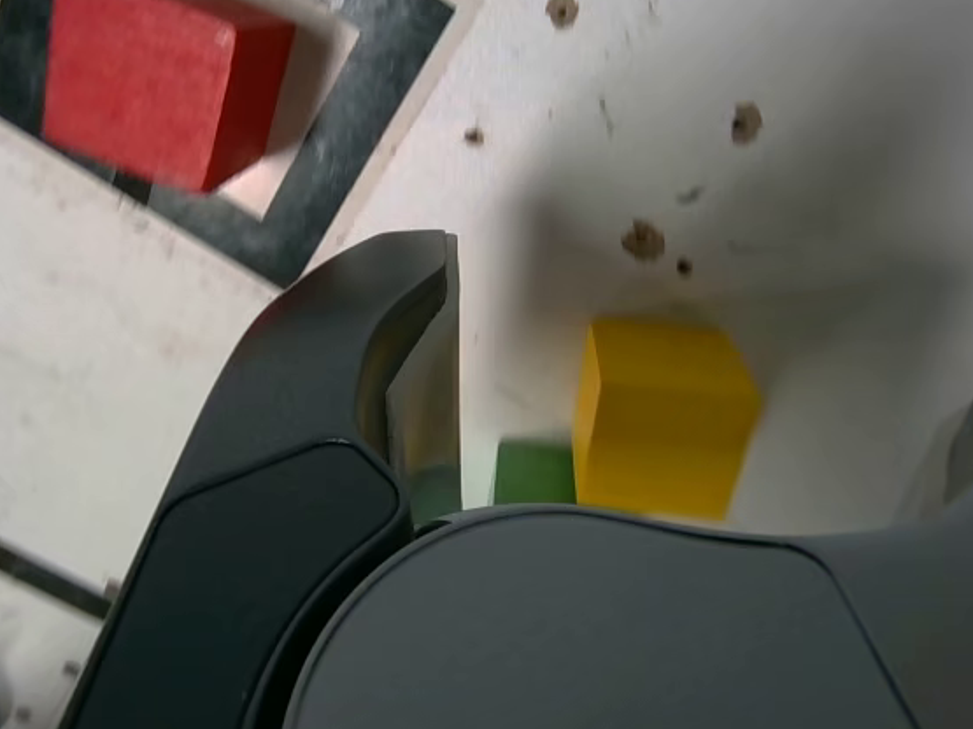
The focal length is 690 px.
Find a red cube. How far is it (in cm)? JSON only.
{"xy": [142, 70], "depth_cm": 15.4}
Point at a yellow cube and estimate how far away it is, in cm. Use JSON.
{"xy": [663, 412], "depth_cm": 17.6}
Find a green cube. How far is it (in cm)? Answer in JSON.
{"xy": [537, 468], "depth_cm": 22.5}
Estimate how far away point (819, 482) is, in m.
0.22
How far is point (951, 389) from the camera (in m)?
0.20
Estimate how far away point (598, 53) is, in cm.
17.5
